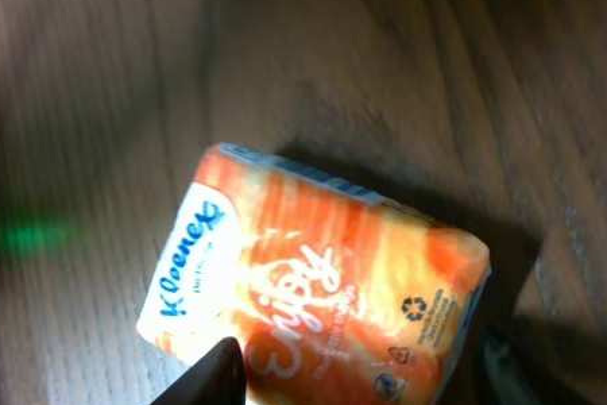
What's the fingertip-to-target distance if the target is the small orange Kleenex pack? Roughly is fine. around 2 cm
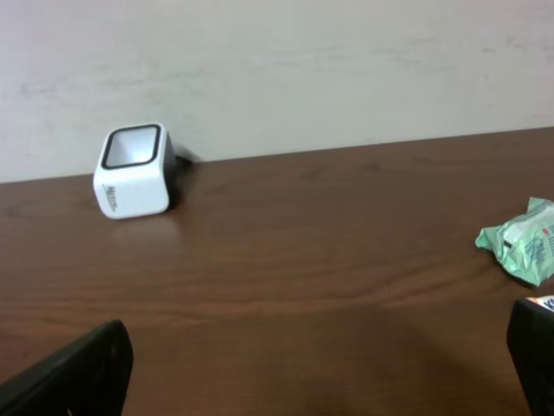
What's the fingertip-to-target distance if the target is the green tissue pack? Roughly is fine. around 31 cm
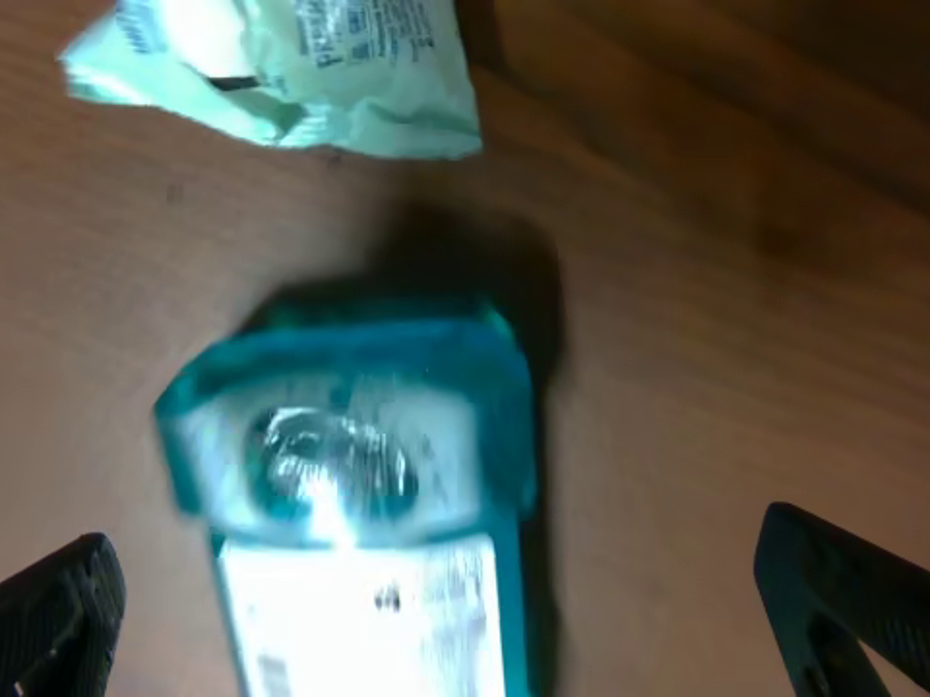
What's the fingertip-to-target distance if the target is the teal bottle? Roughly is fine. around 3 cm
